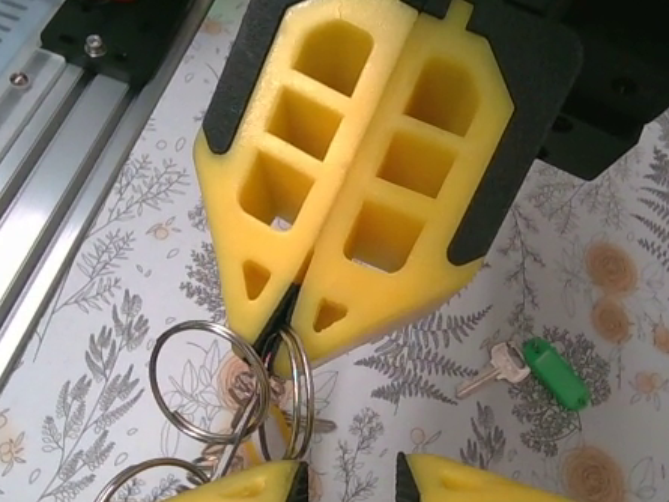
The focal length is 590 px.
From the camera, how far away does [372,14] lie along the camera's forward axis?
0.09 metres

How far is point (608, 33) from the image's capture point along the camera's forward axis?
0.366 feet

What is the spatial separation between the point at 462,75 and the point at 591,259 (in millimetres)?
344

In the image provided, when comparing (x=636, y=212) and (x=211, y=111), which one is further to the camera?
(x=636, y=212)

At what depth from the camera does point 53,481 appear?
264mm

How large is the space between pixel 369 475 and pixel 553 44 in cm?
25.4

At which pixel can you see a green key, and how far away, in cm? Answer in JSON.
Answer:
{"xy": [543, 370], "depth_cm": 34.1}

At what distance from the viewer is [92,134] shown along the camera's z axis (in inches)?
14.02

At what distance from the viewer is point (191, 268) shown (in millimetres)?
329

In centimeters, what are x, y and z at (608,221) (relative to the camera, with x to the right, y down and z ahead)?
(19.6, -2.1, 41.7)

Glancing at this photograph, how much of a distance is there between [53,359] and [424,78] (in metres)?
0.26

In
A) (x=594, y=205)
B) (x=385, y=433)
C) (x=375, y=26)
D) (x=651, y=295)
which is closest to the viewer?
(x=375, y=26)

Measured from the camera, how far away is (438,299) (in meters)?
0.10

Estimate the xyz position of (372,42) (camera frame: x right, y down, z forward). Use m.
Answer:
(0.006, -0.033, 0.092)

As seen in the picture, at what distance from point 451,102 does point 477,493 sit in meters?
0.06

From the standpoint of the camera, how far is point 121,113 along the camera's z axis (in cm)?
37.7

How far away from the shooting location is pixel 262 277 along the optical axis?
0.327 feet

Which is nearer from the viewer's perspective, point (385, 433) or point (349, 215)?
point (349, 215)

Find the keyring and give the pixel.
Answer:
[265,385]
